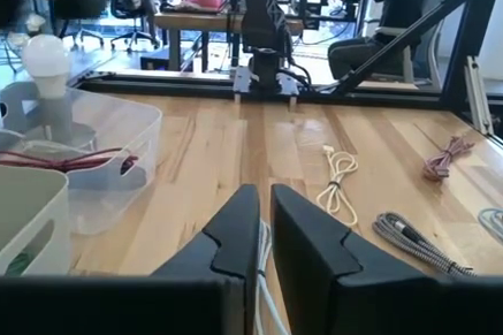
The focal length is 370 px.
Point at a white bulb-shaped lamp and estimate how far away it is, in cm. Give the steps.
Position in the image: (46, 55)
Endpoints: (31, 76), (69, 55)
Size in the image = √((69 − 31)² + (76 − 55)²) = 43 px
Physical size ≈ 5.2 cm
Depth = focal length × physical size ÷ size in the image = 370 × 5.2 ÷ 43 = 44.7 cm
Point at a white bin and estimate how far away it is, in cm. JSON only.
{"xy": [86, 123], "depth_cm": 54.0}
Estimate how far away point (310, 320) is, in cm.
7.1
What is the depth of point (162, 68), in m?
2.551
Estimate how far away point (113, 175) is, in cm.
35.7
